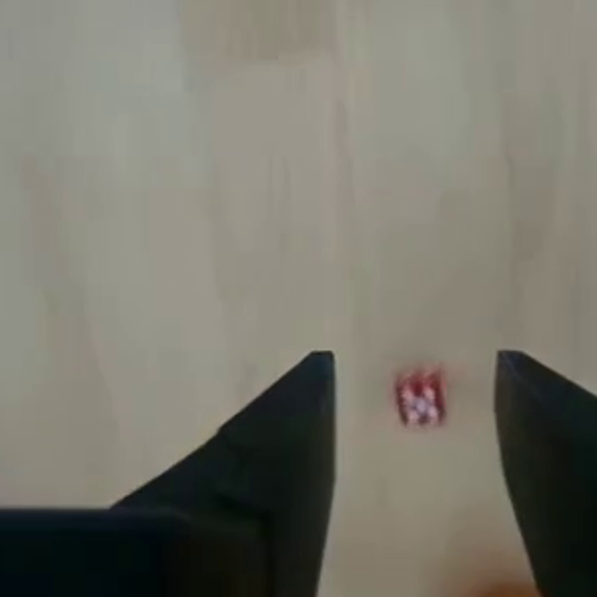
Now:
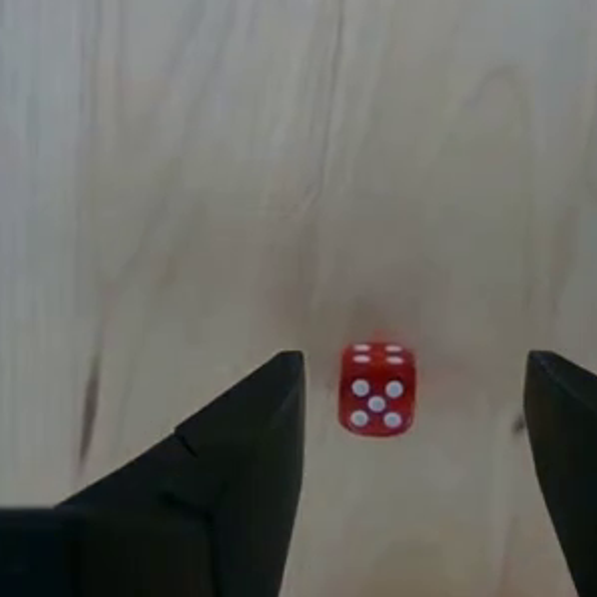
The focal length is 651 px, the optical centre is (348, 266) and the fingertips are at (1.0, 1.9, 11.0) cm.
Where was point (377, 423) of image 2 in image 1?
[423, 419]
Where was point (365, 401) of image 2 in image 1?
[413, 404]
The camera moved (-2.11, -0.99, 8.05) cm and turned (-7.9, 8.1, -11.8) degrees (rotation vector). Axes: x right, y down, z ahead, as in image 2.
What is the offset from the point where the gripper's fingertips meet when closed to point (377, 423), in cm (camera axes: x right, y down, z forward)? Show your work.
Match in image 1: (423, 419)
Lens distortion: small
Corrected for the turn = (423, 419) rotated by (7.9, -8.1, 11.8) degrees = (308, 329)
Shift in y = 329 - 423 = -94 px
Pixels from centre = 329 - 266 = 63 px
Depth = (focal length × move down - pixels from centre × move ahead) / shift = (651 × (-0.99) - 63 × 8.05) / (-94) = (-644.49 - 507.15) / (-94) = -1151.64 / (-94) = 12.3 cm
Right of the camera = (x - centre x) × depth / focal length = (377 - 348) × 12.3 / 651 = 0.5 cm
Down from the camera = (y - centre y) × depth / focal length = (423 - 266) × 12.3 / 651 = 3.0 cm
From the fingertips = (right, down, depth) - fingertips = (0.5, 3.0, 12.3) - (1.0, 1.9, 11.0) = (-0.5, 1.1, 1.3) cm
Would closing now pinch that exact spot? maybe
